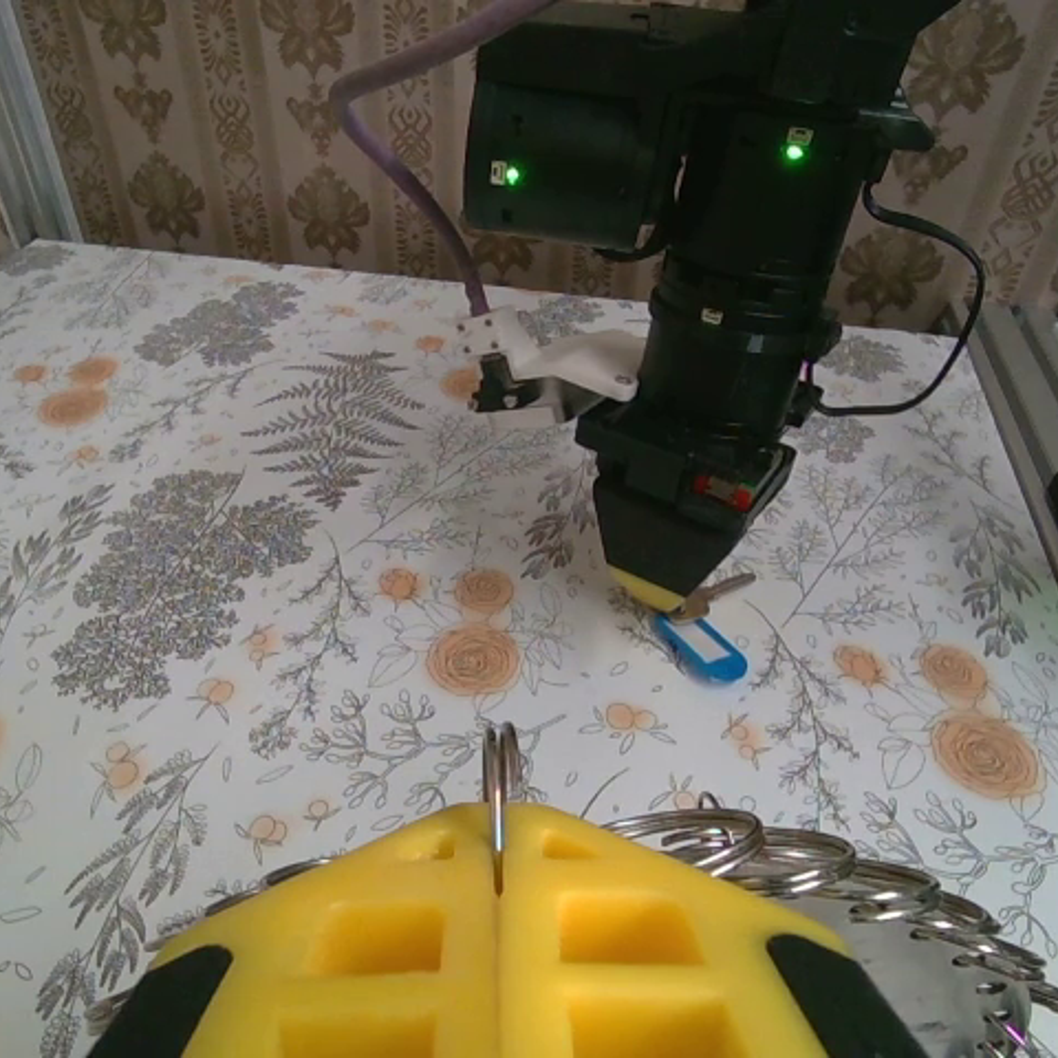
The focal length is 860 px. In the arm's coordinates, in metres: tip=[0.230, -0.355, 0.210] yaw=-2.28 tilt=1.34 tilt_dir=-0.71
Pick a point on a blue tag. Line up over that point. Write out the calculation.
Blue tag: at (706, 651)
Where the gripper would land: below the picture
Gap right in the picture ≈ 0.088 m
Gap up in the picture ≈ 0.198 m
Picture right, in the arm's axes = (cos(yaw), sin(yaw)) = (cos(-2.28), sin(-2.28)) = (-0.651, -0.759)
Picture up, in the arm's axes = (-sin(yaw), cos(yaw)) = (0.759, -0.651)
Move = gap right × picture right + gap up × picture up = 0.088 × (-0.651, -0.759) + 0.198 × (0.759, -0.651) = (0.093, -0.196) m
New position = tip + move = (0.230, -0.355) + (0.093, -0.196) = (0.323, -0.551) m
Length of the move = √(0.093² + (-0.196)²) = 0.217 m
Lined up to begin with (within 0.02 m)? 0.217 ≥ 0.02, so no
